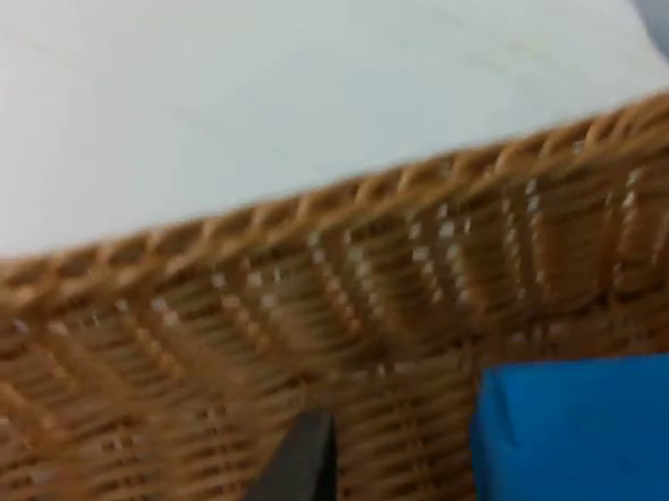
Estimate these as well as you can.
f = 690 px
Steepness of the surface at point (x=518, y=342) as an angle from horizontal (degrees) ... 4
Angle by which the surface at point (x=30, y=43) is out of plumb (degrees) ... 90
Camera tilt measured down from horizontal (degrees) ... 61
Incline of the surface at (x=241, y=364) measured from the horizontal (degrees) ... 72
